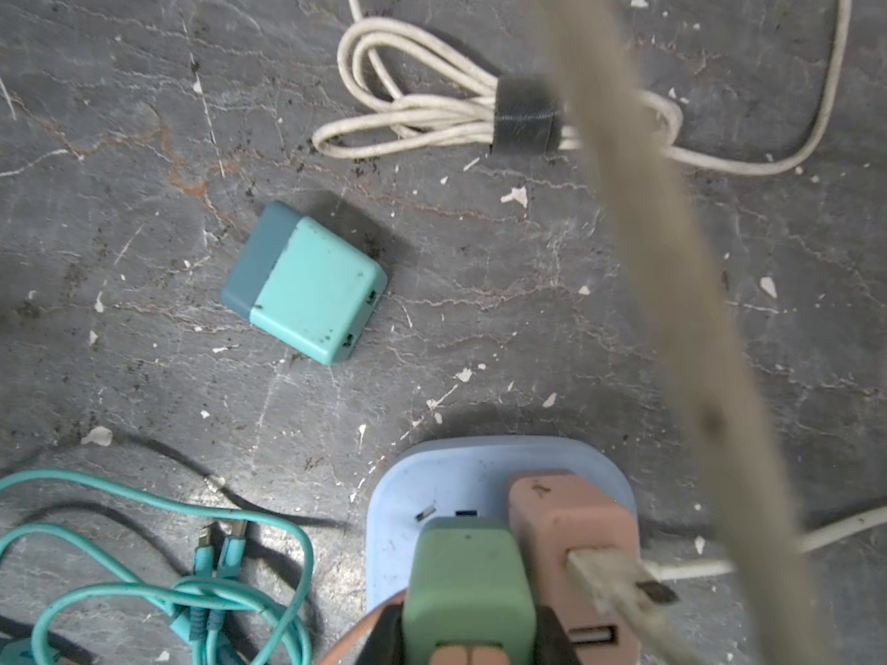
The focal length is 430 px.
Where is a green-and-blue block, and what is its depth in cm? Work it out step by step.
Position in the image: (304, 286)
Edges: (276, 336), (333, 234)
Size in pixels = sqrt((333 - 276)**2 + (336 - 234)**2) = 117 px
True size ~ 4.0 cm
Depth = focal length * true size / size in pixels = 430 * 4.0 / 117 = 14.7 cm
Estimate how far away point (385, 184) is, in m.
0.179
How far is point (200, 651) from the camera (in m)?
0.164
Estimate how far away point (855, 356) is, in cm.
18.2
